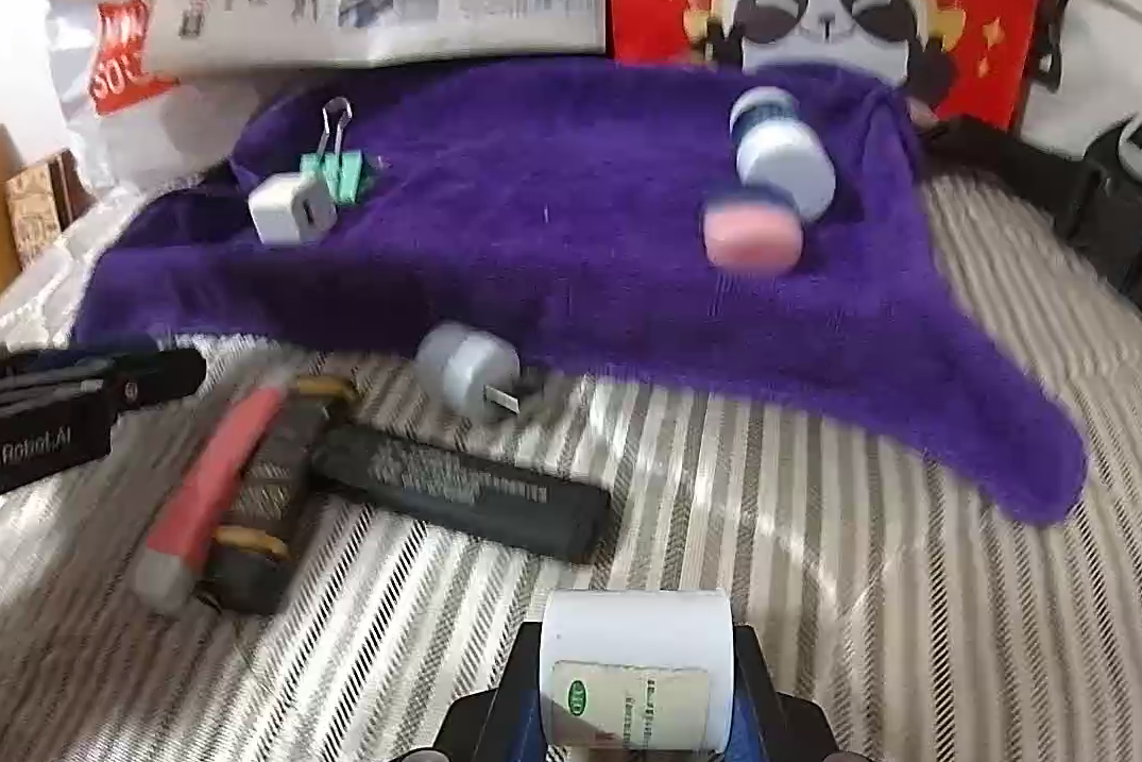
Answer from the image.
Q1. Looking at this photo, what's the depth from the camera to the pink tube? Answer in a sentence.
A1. From the viewpoint of this photo, the pink tube is 15.4 cm away.

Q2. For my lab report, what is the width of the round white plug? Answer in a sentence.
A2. In reality, the round white plug is 2.4 cm wide.

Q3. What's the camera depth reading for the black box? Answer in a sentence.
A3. In camera coordinates, the black box has a depth of 15.3 cm.

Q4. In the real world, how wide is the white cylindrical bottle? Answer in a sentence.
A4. To fit around the white cylindrical bottle, the fingers should spread 3.0 cm.

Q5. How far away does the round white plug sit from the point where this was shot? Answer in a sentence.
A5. Measured from the camera, the round white plug is 16.4 cm away.

